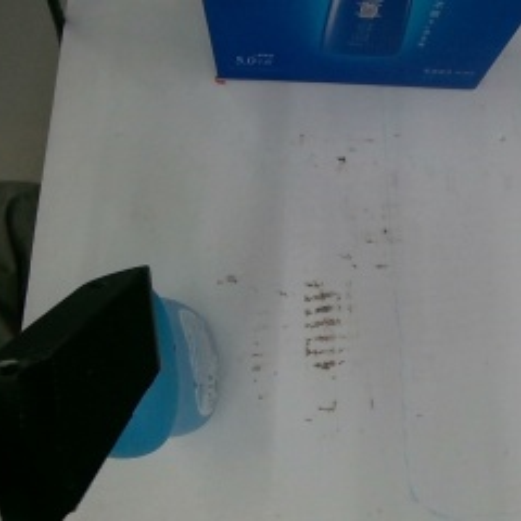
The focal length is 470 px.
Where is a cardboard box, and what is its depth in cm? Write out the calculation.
Pixel: (383, 42)
Endpoints: (213, 44), (504, 44)
Size in pixels = 504 − 213 = 291 px
Physical size ≈ 24.1 cm
Depth = focal length × physical size ÷ size in pixels = 470 × 24.1 ÷ 291 = 38.9 cm
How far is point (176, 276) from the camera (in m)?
0.390
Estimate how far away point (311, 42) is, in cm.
38.6
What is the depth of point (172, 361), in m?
0.225
